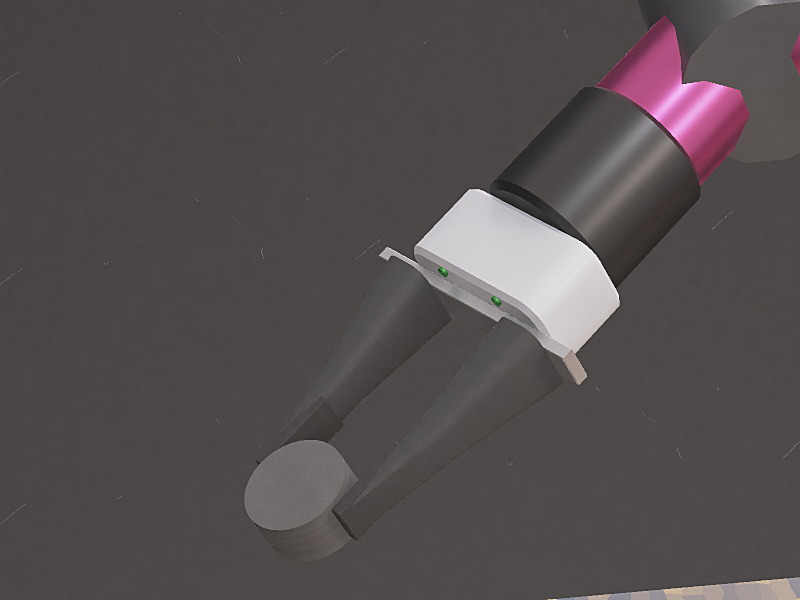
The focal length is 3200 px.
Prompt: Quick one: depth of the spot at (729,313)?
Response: 3.10 metres

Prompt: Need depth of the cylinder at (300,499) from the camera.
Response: 1.30 metres

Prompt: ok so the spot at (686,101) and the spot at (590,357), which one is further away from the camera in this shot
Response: the spot at (590,357)

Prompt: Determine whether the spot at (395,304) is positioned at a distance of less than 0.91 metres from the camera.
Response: nope

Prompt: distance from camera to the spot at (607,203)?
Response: 1.32 metres

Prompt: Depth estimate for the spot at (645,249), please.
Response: 1.34 metres

